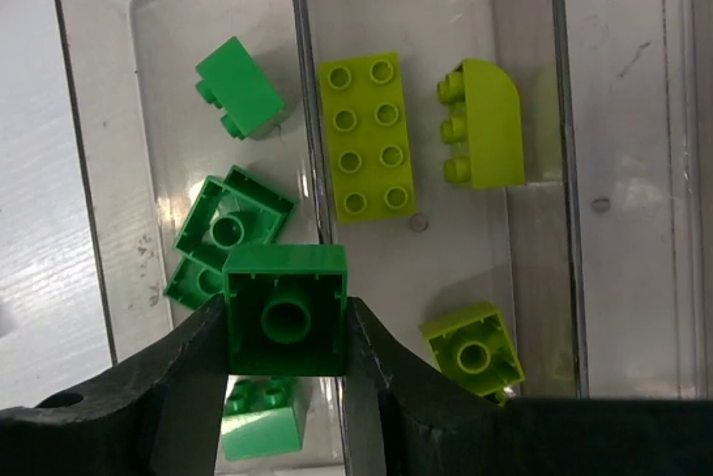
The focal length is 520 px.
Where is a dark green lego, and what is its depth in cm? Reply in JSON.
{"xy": [285, 290], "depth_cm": 14.6}
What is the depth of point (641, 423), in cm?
3.2
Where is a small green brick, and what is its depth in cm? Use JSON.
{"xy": [235, 85], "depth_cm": 18.8}
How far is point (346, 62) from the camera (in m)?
0.20
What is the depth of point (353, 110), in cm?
19.9
